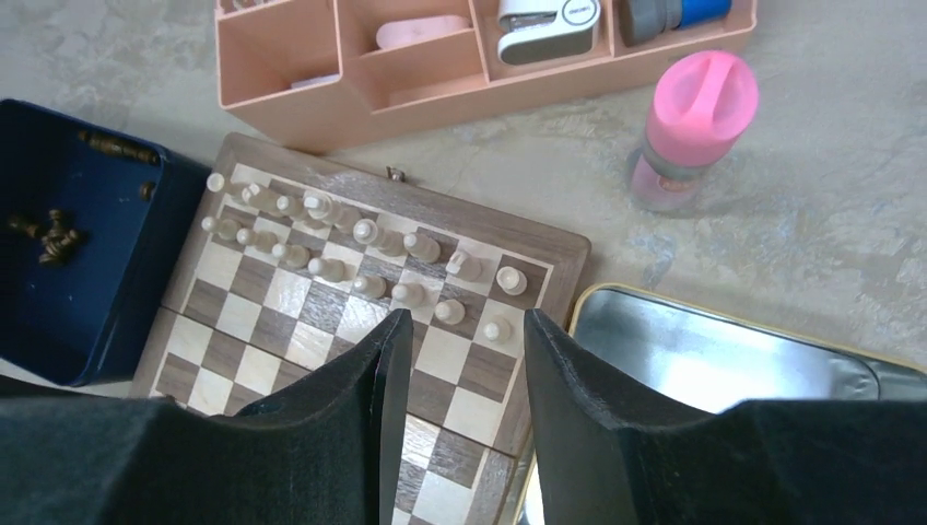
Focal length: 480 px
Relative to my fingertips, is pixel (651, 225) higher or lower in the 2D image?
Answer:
higher
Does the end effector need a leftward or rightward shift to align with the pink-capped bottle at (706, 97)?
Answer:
right
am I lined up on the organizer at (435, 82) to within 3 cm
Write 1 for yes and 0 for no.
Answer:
0
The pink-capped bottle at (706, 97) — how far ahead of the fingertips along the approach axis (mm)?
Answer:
~90 mm
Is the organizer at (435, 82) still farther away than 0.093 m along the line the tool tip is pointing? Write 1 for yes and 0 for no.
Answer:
1
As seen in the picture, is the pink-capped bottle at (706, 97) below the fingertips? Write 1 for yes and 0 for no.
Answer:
0
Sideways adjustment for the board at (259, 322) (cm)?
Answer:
left: 15.0 cm
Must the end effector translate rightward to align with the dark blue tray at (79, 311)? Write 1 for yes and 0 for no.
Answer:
0
